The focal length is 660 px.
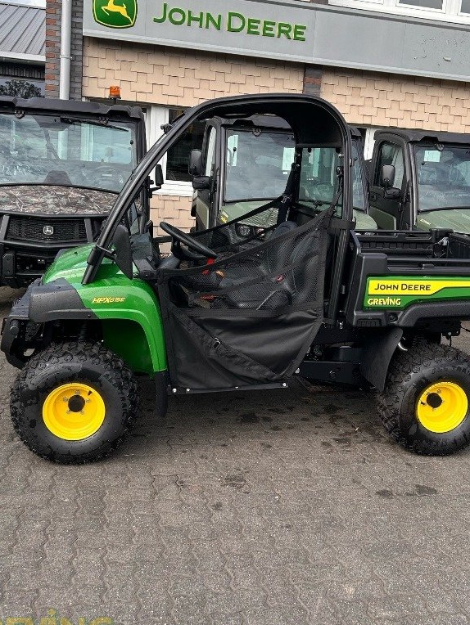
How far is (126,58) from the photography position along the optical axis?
34.0 feet

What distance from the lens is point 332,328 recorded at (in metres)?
4.26

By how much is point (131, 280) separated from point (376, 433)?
2.04 metres

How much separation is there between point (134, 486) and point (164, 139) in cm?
194

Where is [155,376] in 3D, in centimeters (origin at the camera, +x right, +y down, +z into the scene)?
(-46, 37, 393)

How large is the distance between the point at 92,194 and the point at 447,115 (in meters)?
7.63

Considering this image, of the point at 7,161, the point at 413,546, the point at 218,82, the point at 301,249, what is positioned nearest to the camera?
the point at 413,546

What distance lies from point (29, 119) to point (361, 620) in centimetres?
609

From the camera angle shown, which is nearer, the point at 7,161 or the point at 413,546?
the point at 413,546

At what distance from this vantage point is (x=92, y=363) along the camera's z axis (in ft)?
12.5

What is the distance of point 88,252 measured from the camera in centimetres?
443

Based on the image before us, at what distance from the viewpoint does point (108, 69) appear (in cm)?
1037

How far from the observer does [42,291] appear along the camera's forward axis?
3.76 meters

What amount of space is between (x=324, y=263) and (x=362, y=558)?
1689 millimetres

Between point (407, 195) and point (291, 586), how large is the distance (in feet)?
18.0

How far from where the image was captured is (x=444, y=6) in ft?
37.8

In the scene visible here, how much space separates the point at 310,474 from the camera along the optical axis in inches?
158

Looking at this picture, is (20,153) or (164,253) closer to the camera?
(164,253)

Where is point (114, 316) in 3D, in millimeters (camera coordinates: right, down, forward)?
(-675, 23, 3750)

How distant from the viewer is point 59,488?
372 cm

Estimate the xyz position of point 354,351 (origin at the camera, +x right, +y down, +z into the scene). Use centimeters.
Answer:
(81, 26, 445)

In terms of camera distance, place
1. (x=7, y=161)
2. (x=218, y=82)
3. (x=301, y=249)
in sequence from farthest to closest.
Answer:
1. (x=218, y=82)
2. (x=7, y=161)
3. (x=301, y=249)
